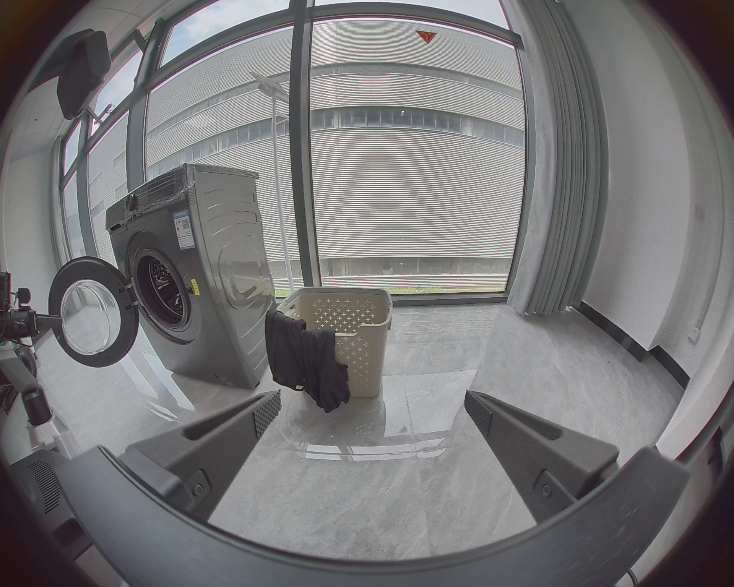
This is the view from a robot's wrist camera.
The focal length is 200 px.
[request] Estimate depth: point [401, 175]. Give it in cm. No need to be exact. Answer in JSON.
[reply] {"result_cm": 106}
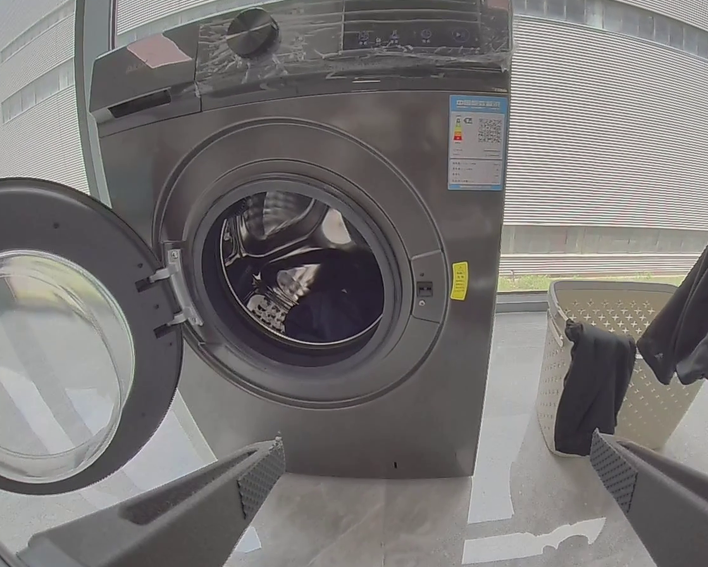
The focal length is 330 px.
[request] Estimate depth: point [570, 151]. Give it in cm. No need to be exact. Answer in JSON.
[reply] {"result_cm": 97}
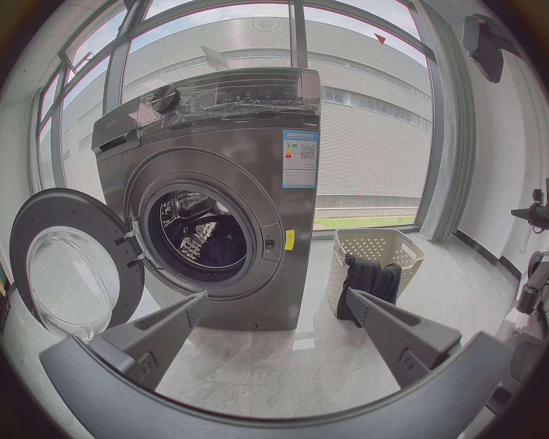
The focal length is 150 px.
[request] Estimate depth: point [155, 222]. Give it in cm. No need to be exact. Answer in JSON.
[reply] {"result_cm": 36}
